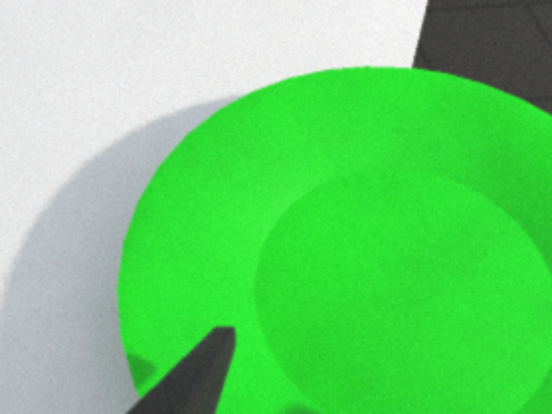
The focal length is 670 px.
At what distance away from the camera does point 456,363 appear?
0.615 feet

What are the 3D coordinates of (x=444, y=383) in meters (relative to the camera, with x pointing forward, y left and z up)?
(0.184, -0.047, -0.049)

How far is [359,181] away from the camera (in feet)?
0.742

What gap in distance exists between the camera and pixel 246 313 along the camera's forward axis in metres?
0.194

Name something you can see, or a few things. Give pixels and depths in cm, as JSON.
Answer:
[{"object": "plate", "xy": [406, 321], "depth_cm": 19.5}]

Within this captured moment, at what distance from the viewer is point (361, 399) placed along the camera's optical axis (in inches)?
7.12

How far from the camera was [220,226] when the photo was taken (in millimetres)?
206

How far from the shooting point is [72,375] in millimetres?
188

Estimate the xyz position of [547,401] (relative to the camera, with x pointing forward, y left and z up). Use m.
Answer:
(0.179, -0.075, -0.054)

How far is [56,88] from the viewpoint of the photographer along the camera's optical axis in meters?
0.252

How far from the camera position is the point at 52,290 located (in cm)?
20.3
